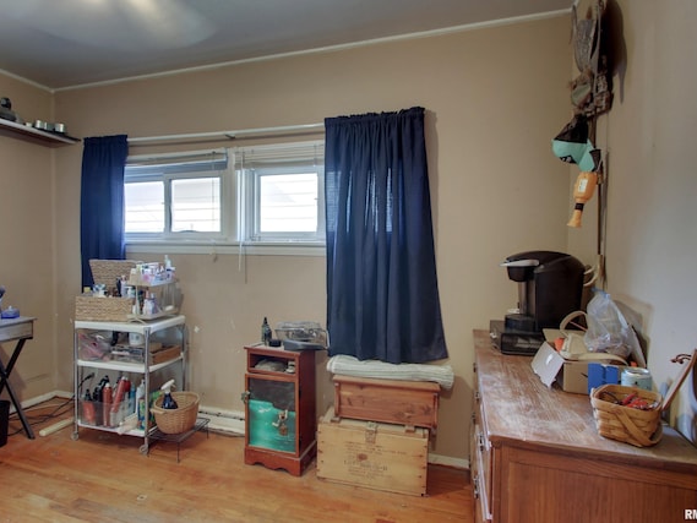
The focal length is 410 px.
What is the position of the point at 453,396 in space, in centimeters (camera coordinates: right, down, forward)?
(61, 78, 238)

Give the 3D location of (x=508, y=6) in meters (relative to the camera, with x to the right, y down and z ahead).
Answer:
(0.82, -1.30, 2.11)

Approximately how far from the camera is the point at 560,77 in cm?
217

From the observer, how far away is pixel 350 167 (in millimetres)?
2387

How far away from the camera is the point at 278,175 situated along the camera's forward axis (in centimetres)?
271

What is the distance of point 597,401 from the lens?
39.5 inches

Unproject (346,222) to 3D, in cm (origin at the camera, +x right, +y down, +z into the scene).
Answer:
(-2, -23, 239)

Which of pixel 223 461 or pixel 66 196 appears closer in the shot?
pixel 223 461

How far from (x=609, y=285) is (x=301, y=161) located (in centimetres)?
180

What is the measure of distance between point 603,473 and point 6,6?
319 centimetres

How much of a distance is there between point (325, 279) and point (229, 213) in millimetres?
826

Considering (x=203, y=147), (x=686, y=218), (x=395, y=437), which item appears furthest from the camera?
(x=203, y=147)

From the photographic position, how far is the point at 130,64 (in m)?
2.74

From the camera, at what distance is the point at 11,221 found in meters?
2.92

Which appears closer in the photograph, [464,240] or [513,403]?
[513,403]

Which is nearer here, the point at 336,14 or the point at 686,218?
the point at 686,218

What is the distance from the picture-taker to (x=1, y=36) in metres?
2.36

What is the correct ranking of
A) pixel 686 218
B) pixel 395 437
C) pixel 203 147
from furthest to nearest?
pixel 203 147, pixel 395 437, pixel 686 218

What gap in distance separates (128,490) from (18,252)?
2.03 meters

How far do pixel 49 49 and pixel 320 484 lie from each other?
313 centimetres

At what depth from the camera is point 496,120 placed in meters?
2.27

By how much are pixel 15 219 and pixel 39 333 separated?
2.95 feet

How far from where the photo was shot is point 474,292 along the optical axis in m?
2.33
